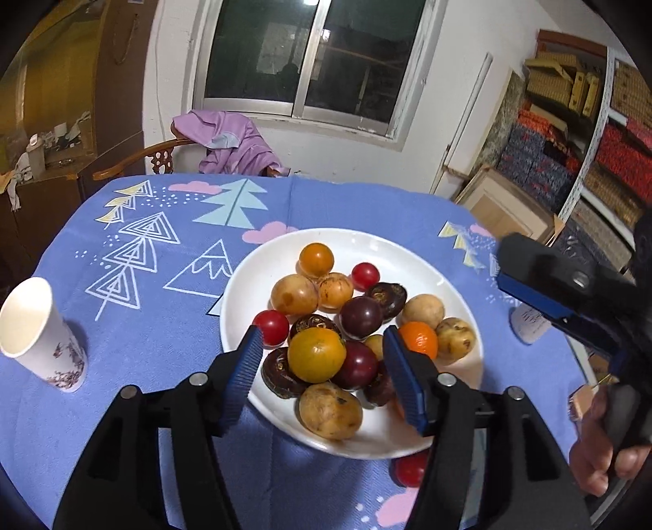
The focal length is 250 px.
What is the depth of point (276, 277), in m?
0.26
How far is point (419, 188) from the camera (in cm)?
140.4
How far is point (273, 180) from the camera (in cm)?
43.7
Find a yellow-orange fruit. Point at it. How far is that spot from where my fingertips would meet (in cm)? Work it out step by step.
Where the fingertips would meet: at (321, 334), depth ~ 13.1 cm
Yellow-orange fruit: at (316, 355), depth ~ 14.8 cm
Ahead = object depth - fingertip depth = 14.8 - 13.1 = 1.7 cm
Right of the fingertips ~ -0.4 cm
Down from the fingertips ~ 1.8 cm
Total distance = sqrt(ahead**2 + right**2 + down**2) = sqrt(1.7**2 + (-0.4)**2 + 1.8**2) = 2.5 cm
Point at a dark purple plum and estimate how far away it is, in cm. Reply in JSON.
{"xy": [361, 316], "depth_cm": 20.9}
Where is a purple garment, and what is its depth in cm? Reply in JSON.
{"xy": [229, 143], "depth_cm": 79.5}
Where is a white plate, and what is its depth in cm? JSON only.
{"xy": [408, 253], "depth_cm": 30.7}
